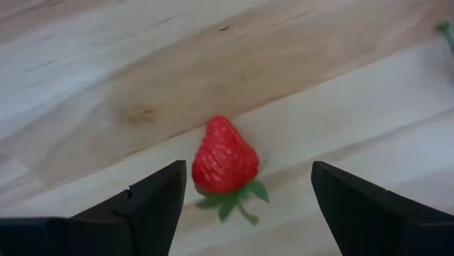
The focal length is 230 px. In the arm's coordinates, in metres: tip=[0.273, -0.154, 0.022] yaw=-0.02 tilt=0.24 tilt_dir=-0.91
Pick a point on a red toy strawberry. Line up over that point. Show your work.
Red toy strawberry: pixel (223, 156)
Where the gripper would land: (248, 165)
Gap right in the image ≈ -0.012 m
Gap up in the image ≈ 0.006 m
Image right, in the arm's axes = (cos(yaw), sin(yaw)) = (cos(-0.02), sin(-0.02)) = (1.000, -0.020)
Image up, in the arm's axes = (-sin(yaw), cos(yaw)) = (0.020, 1.000)
Move = gap right × image right + gap up × image up = -0.012 × (1.000, -0.020) + 0.006 × (0.020, 1.000) = (-0.012, 0.006) m
Target = tip + move = (0.273, -0.154) + (-0.012, 0.006) = (0.261, -0.148) m
Length of the move = √((-0.012)² + 0.006²) = 0.013 m
Lined up already (within 0.02 m)? 0.013 < 0.02, so yes
